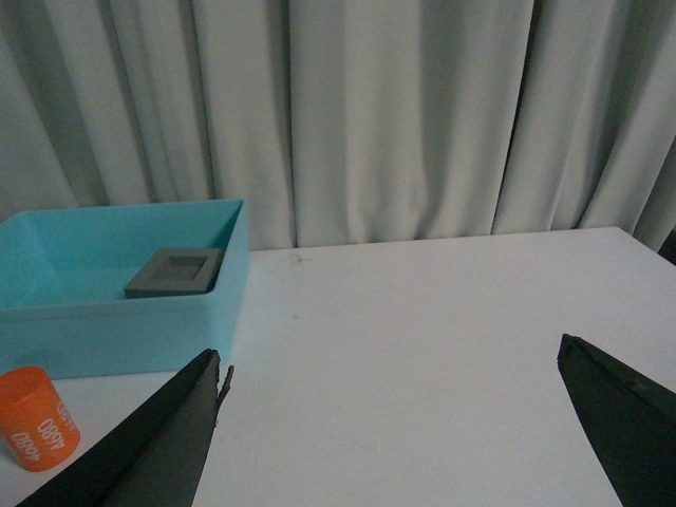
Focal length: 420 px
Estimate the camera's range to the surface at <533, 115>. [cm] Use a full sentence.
The estimated depth of the surface at <533, 115> from the camera is 58.0 cm.

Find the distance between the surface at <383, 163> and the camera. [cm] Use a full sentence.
Relative to the camera, the surface at <383, 163> sits at a depth of 62.9 cm.

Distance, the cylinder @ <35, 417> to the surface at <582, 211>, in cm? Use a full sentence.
The cylinder @ <35, 417> and the surface at <582, 211> sit about 78.9 cm from each other.

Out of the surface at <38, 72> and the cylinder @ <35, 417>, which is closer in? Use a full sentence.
In the depth comparison of the surface at <38, 72> and the cylinder @ <35, 417>, the closer one is the cylinder @ <35, 417>.

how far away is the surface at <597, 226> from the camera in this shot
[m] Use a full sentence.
Seen from the camera, the surface at <597, 226> lies at a depth of 0.718 m.

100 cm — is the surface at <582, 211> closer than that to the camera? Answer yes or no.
yes

